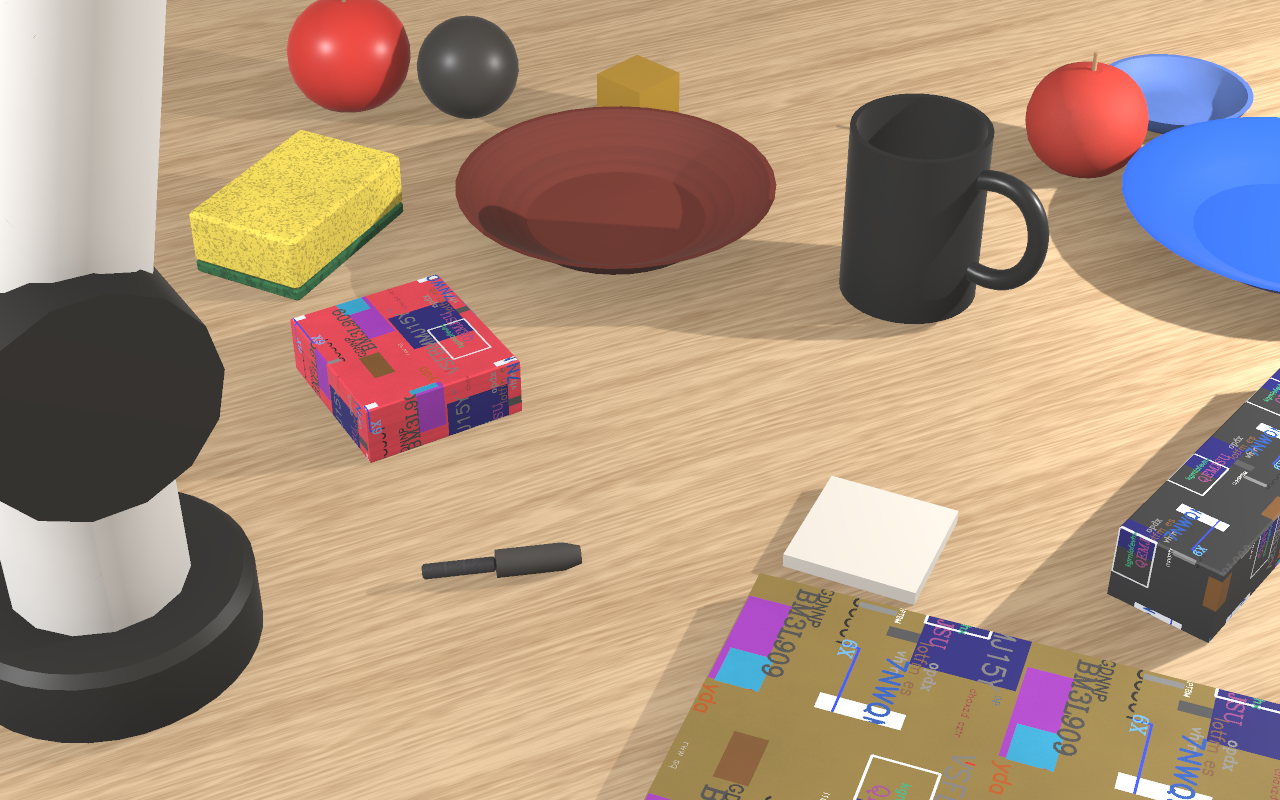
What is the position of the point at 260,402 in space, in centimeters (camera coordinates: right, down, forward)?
(-17.3, 0.1, 90.5)

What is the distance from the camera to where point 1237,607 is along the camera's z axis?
789 millimetres

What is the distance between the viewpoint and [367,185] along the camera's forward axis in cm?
99.8

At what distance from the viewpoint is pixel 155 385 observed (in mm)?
668

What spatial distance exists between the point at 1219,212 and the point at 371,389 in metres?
0.459

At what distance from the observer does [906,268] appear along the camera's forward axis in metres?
0.937

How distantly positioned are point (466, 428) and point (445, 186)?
0.713ft

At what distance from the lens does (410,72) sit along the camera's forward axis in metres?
1.167

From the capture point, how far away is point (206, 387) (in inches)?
26.80

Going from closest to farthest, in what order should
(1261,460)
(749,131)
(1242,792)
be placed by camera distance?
(1242,792) < (1261,460) < (749,131)

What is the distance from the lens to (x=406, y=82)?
1.157 metres

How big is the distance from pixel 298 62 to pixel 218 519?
0.390 metres

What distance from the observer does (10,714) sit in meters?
0.728

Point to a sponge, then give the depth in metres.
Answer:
(297, 214), 0.971 metres

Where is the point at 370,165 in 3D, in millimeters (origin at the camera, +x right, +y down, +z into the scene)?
(-137, -119, 1010)

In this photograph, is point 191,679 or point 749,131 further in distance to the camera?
point 749,131

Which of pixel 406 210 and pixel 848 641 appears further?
pixel 406 210

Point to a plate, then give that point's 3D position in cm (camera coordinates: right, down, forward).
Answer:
(615, 188), at (-1.3, -11.2, 105.1)

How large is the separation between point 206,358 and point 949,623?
30.1 centimetres
